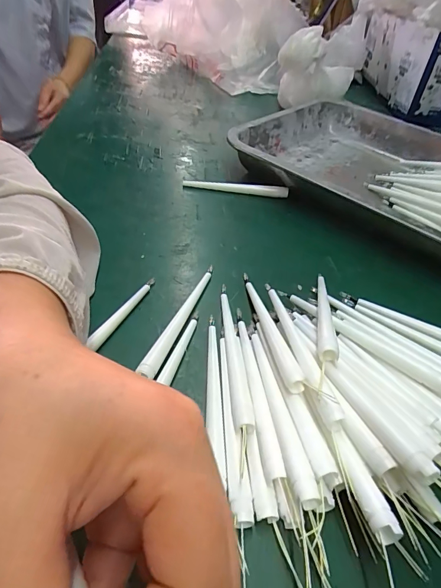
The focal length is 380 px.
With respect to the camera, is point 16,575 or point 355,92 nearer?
point 16,575

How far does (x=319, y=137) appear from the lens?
21.41 inches

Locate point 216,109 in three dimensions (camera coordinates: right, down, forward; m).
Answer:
(-0.006, -0.293, 0.603)

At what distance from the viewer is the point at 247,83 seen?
68.0 centimetres

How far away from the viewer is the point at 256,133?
456mm

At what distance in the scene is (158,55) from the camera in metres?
0.781

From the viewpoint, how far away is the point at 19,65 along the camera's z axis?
0.836 meters

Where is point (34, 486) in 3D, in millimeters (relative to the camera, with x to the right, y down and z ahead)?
(-48, 50, 98)

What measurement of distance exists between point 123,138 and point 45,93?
0.440m

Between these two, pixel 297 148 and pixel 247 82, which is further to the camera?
pixel 247 82

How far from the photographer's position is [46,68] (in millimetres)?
902

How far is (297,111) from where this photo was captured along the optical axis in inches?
20.10

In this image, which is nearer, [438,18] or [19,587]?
[19,587]

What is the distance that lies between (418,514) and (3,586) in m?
0.184

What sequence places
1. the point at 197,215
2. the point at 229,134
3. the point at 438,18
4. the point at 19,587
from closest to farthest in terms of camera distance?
the point at 19,587 < the point at 197,215 < the point at 229,134 < the point at 438,18

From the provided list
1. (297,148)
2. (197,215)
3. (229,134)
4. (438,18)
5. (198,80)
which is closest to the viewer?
(197,215)

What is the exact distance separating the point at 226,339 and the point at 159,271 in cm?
8.8

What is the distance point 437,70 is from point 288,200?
1.276 feet

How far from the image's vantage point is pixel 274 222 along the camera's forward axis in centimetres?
38.8

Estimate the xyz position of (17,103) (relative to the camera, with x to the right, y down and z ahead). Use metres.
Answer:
(-0.461, -0.433, 0.863)

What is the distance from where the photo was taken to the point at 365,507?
0.166 meters

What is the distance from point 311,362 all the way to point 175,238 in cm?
17.9

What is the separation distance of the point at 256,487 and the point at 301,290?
0.166m
